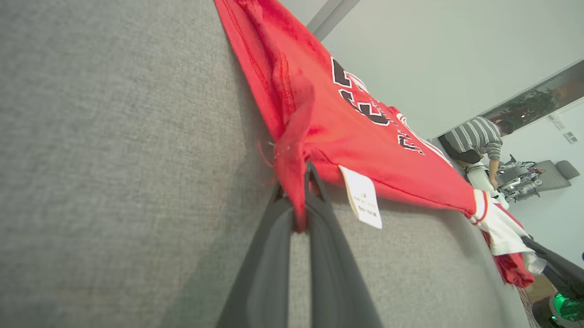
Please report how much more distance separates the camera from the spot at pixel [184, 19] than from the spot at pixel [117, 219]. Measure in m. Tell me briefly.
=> 0.069 meters farther.
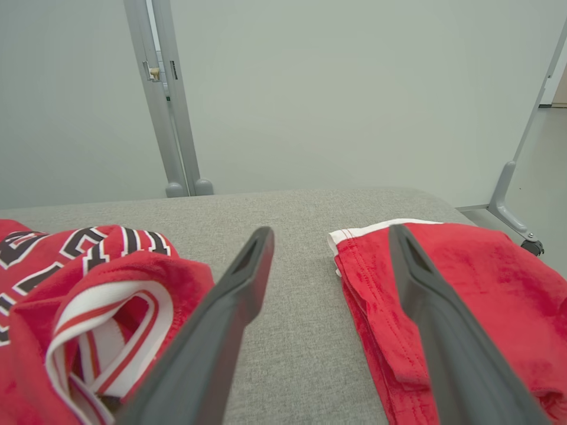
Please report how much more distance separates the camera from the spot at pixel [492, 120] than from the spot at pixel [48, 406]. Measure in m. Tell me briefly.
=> 0.610 meters farther.
